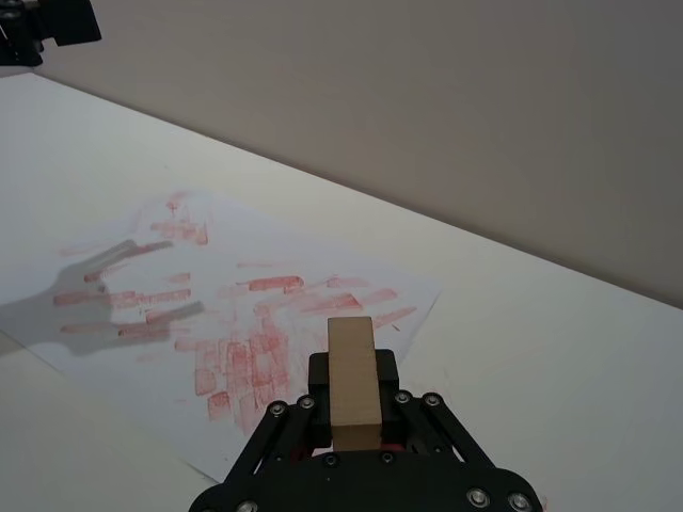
How much farther than the spot at (x=577, y=410) is the spot at (x=491, y=323) from the camera?
(A) 10.8 centimeters
(B) 22.8 centimeters
(C) 5.1 centimeters
C
How much farther than the spot at (x=342, y=323) is the spot at (x=641, y=22) from the camera?
(A) 1.8 centimeters
(B) 6.4 centimeters
(C) 12.3 centimeters
(D) 3.4 centimeters
C
How much farther than the spot at (x=84, y=446) is the spot at (x=313, y=166) from the camera?
(A) 9.2 centimeters
(B) 25.5 centimeters
(C) 18.1 centimeters
(D) 12.9 centimeters
B
For this image, determine the depth of the spot at (x=75, y=262).
(A) 33.0 centimeters
(B) 50.4 centimeters
A
Checking: how far is the spot at (x=84, y=446) from the spot at (x=491, y=323)?
(A) 37.4 centimeters
(B) 18.9 centimeters
(C) 26.6 centimeters
C
